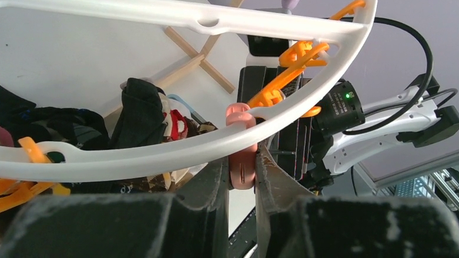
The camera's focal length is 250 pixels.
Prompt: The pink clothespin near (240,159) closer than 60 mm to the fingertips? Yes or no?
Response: Yes.

